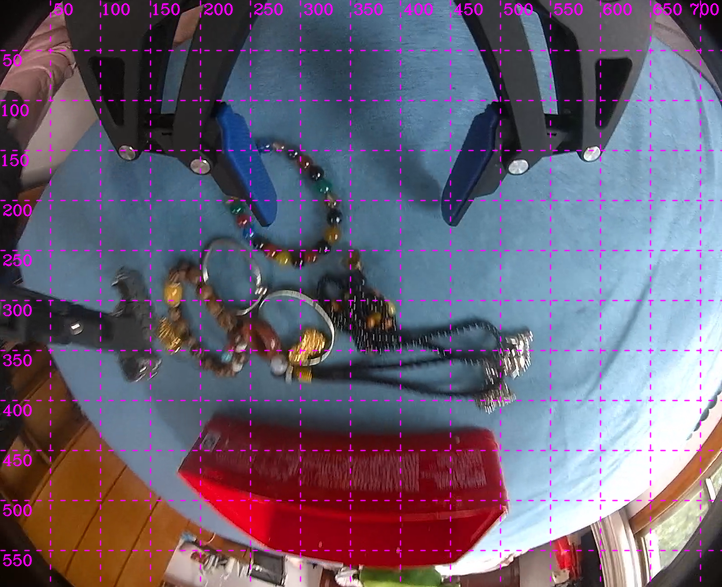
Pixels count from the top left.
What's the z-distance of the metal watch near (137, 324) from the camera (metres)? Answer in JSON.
{"result_m": 0.102}
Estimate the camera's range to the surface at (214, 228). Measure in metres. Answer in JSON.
{"result_m": 0.140}
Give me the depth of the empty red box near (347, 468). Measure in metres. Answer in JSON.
{"result_m": 0.158}
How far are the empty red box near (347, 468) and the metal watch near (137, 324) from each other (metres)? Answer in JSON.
{"result_m": 0.153}
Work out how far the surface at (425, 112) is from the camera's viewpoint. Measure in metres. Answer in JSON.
{"result_m": 0.104}
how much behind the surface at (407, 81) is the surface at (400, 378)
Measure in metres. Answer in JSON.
{"result_m": 0.062}
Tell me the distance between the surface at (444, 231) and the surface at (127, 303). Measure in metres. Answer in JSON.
{"result_m": 0.157}
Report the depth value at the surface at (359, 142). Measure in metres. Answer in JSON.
{"result_m": 0.113}
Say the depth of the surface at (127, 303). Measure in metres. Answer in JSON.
{"result_m": 0.099}
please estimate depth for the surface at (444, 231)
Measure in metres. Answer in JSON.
{"result_m": 0.124}
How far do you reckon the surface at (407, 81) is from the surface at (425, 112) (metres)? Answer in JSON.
{"result_m": 0.018}
